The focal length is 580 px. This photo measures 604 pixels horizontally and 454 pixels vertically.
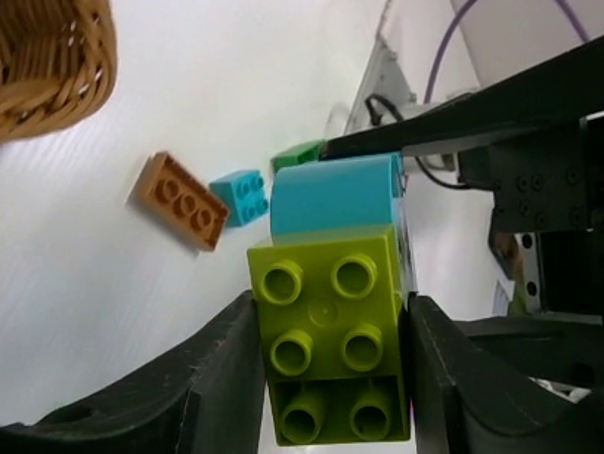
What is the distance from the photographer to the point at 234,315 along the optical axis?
12.7 cm

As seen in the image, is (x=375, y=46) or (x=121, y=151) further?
(x=375, y=46)

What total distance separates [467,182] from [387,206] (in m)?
0.399

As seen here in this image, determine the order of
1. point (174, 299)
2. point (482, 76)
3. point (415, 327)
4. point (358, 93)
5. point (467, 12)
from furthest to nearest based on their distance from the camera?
point (482, 76) > point (467, 12) > point (358, 93) > point (174, 299) > point (415, 327)

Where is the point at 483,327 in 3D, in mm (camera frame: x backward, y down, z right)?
(-201, 36, 65)

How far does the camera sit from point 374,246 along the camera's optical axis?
0.127 metres

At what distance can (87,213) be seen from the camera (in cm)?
31.4

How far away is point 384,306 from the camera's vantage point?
12.6 centimetres

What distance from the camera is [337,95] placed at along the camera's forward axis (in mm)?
524

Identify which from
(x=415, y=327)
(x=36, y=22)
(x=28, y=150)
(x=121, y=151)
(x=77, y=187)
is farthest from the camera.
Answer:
(x=121, y=151)

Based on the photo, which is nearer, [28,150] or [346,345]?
[346,345]

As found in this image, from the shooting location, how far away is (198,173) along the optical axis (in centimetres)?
38.1

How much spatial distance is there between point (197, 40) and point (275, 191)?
0.851 ft

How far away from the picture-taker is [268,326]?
0.132 meters

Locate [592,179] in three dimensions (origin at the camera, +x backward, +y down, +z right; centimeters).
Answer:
(-19.5, -1.7, 10.3)

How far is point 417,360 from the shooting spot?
10.2cm

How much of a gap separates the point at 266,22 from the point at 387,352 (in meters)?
0.365

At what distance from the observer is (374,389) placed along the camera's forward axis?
5.20 inches

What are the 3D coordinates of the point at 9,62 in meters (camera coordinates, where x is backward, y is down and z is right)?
(-0.267, -0.072, -0.127)

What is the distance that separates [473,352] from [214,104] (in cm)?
32.6

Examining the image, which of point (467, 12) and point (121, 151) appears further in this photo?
point (467, 12)

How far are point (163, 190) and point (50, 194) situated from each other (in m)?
0.063

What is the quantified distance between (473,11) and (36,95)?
66.7 cm
